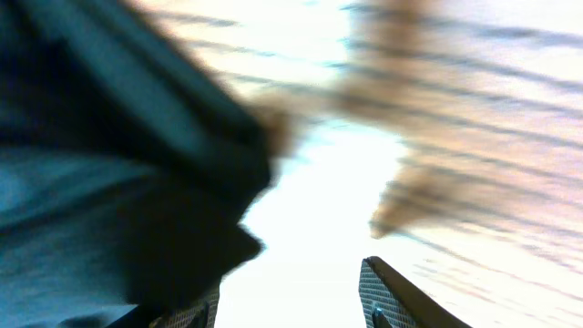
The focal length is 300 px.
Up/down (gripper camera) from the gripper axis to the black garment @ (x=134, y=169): Up.
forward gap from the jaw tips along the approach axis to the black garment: 14mm.
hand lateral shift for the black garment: Left by 50mm.
